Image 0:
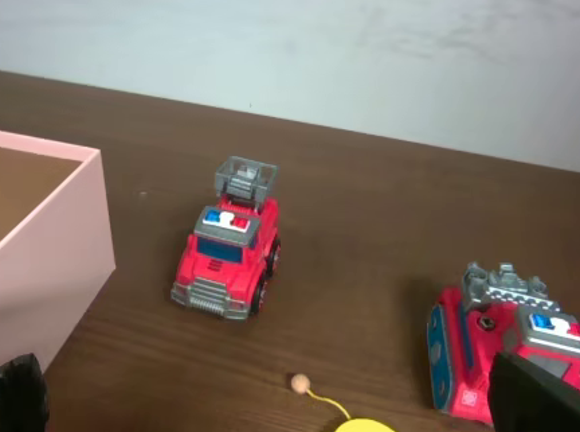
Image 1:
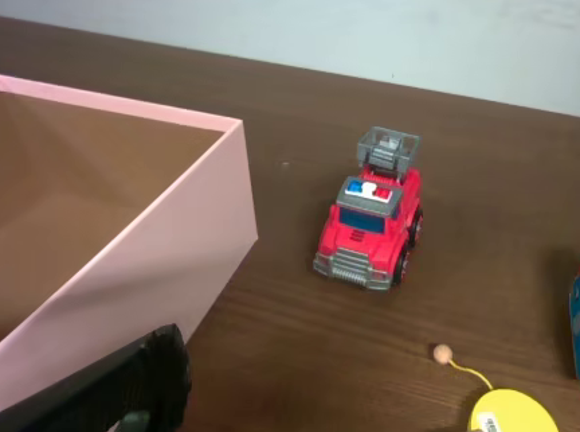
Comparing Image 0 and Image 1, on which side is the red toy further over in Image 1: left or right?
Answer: right
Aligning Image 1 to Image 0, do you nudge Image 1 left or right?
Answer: left
